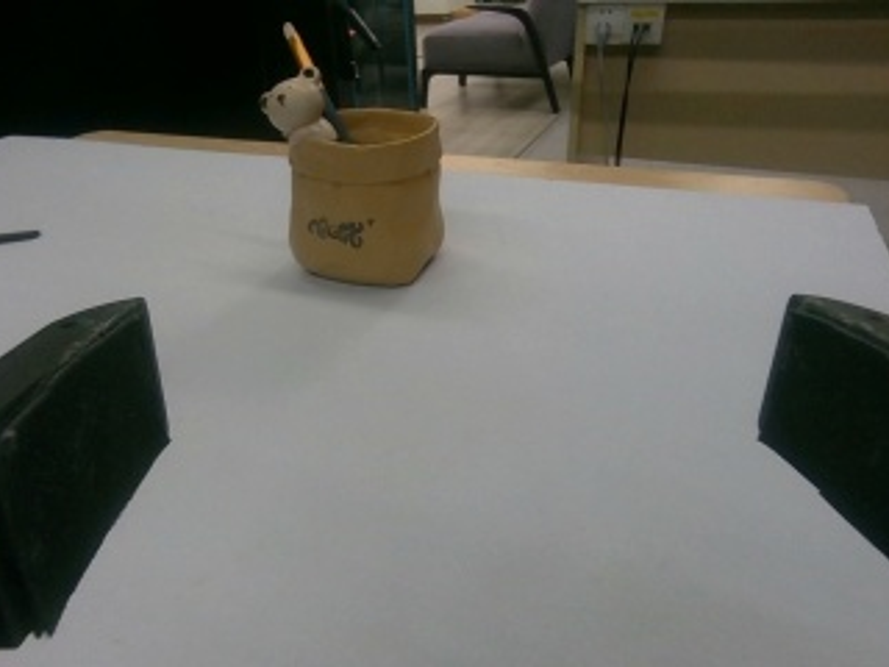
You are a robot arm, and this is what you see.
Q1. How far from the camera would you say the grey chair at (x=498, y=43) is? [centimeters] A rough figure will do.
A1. 319 centimeters.

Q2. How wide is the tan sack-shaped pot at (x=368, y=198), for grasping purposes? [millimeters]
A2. 75 millimeters.

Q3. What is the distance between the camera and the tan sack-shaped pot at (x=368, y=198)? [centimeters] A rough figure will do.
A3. 29 centimeters.

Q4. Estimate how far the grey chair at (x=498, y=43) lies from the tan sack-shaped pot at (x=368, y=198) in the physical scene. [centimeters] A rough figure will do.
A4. 328 centimeters.

